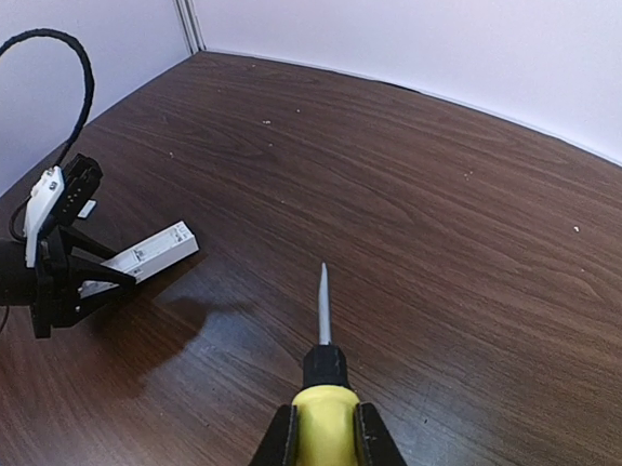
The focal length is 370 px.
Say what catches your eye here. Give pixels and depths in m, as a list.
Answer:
- yellow-handled screwdriver (322, 400): 0.087 m

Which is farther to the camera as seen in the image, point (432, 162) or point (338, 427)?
point (432, 162)

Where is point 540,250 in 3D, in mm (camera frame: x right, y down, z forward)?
(223, 18, 309)

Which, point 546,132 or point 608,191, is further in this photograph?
point 546,132

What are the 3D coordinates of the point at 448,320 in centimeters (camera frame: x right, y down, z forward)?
(11.2, 7.2, 28.1)

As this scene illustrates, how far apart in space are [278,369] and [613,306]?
31.0cm

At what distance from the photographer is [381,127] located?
458 mm

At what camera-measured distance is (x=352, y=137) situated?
44.9 cm

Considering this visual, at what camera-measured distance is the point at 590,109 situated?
1.222ft

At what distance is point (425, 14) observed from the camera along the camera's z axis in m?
0.437

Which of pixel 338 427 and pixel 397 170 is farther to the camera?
pixel 397 170

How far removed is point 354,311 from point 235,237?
0.471 feet

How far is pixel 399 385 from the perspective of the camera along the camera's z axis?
0.253m

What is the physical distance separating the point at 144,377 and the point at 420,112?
1.496ft

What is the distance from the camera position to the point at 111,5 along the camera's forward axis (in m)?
0.565

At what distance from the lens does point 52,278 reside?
231mm

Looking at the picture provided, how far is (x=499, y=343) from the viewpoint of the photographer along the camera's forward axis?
260 mm

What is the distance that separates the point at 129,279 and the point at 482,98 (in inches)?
19.85
